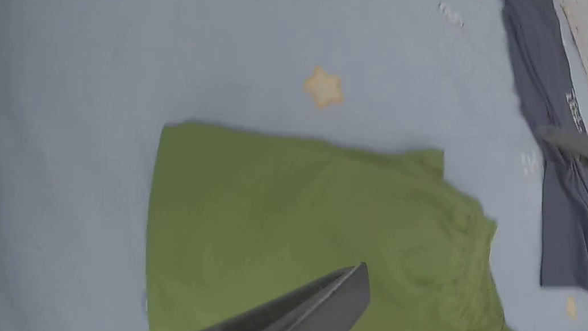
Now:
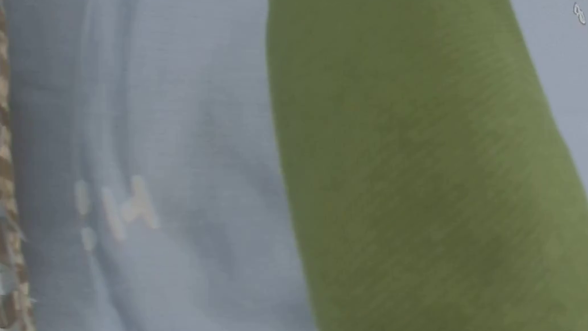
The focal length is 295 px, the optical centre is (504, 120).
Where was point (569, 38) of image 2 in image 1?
[431, 36]
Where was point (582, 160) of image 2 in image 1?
[449, 175]
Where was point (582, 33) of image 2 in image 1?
[456, 34]
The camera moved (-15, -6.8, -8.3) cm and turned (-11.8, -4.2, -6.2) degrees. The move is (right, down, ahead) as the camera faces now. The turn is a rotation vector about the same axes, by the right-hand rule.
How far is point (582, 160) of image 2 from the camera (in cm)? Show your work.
In image 1: (449, 175)
Lens distortion: small
With the camera's turn undone = (449, 175) rotated by (11.8, 4.2, 6.2) degrees = (470, 109)
Shift in x = 470 - 582 = -112 px
Pixels from centre = 470 - 504 = -34 px
Depth = (focal length * move right - pixels from centre * move ahead) / shift = (295 * (-15) - (-34) * (-8.3)) / (-112) = (-4425 - 282.2) / (-112) = -4707.2 / (-112) = 42.0 cm
